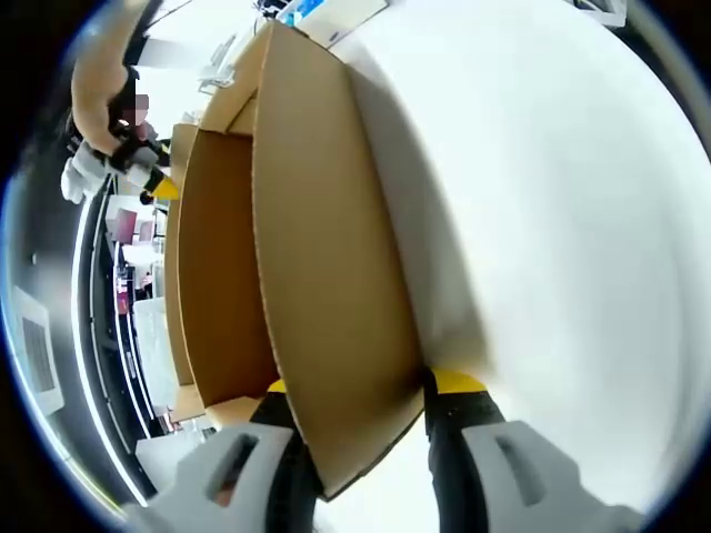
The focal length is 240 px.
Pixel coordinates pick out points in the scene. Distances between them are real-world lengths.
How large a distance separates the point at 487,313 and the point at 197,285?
222 millimetres

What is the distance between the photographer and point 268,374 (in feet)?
0.61

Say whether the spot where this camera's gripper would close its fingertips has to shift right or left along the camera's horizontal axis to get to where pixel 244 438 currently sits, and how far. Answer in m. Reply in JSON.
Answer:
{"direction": "left", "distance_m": 0.037}

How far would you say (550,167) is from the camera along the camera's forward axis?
8.2 centimetres

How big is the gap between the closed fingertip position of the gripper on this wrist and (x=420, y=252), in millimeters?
67

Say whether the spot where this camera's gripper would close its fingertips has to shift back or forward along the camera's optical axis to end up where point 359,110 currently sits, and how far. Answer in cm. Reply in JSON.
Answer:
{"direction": "forward", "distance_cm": 2.4}

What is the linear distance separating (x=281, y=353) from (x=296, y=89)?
128 millimetres

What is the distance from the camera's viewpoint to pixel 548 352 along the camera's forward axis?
0.278ft

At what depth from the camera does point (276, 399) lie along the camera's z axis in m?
0.08

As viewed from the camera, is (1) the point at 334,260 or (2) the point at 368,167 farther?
(2) the point at 368,167

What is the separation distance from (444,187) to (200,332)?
21.5cm

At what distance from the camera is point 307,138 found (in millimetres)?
93

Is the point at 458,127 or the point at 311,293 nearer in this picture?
the point at 311,293

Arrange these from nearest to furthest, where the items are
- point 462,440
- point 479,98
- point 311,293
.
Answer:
point 462,440
point 311,293
point 479,98

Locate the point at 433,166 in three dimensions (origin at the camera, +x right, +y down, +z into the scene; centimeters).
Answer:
(3.6, -5.8, 12.0)

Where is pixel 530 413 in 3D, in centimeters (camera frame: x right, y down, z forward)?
(8.6, 7.7, 8.6)

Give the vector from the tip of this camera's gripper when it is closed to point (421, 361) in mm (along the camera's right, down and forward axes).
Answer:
(32, 2, 0)

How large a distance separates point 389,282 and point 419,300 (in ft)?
0.07

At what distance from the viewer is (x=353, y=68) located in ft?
0.51

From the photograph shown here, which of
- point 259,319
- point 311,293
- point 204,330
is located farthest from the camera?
point 259,319

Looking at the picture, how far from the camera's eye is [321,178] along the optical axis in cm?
9.5

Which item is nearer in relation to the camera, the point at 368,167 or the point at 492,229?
the point at 492,229

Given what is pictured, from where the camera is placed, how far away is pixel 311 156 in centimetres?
9.3

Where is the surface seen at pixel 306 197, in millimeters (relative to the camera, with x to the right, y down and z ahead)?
(-24, -28, 85)

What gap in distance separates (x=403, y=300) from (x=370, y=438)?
7.3 cm

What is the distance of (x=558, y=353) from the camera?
8.1cm

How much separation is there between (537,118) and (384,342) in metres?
0.14
